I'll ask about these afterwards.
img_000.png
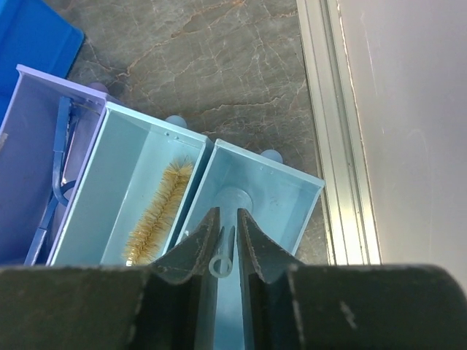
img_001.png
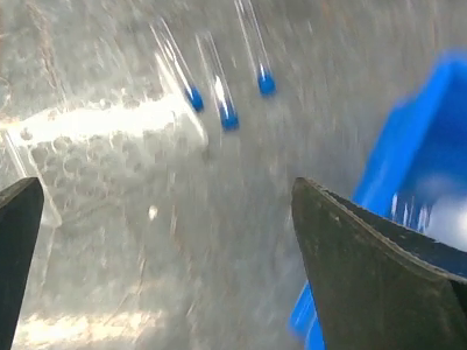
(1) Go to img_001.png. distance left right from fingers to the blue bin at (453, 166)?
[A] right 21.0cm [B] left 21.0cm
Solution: [A] right 21.0cm
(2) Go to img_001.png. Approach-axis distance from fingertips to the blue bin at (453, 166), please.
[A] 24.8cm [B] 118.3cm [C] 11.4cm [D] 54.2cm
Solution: [C] 11.4cm
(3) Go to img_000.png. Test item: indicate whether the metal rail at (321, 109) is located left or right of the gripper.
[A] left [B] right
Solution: [B] right
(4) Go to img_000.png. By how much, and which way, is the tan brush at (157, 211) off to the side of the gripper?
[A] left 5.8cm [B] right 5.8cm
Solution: [A] left 5.8cm
